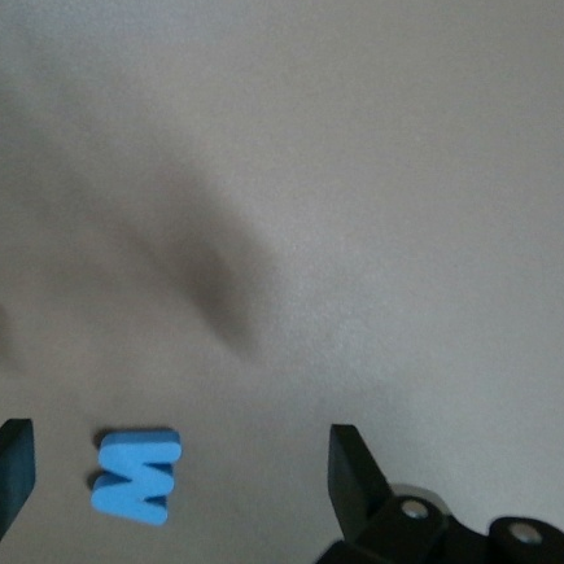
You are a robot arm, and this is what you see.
(1) In which direction and by how much should the end effector translate sideways to align with the blue zigzag letter at pixel 134,489?
A) 21 mm left
B) 21 mm right
Solution: A
(2) In the wrist camera, up or down from the end effector centerline, how far is the blue zigzag letter at pixel 134,489?
A) 30 mm up
B) 30 mm down
Solution: B
(3) Along the approach direction, how far is the blue zigzag letter at pixel 134,489 past the fingertips?
A) 7 mm
B) 28 mm
C) 56 mm
D) 14 mm
Solution: B
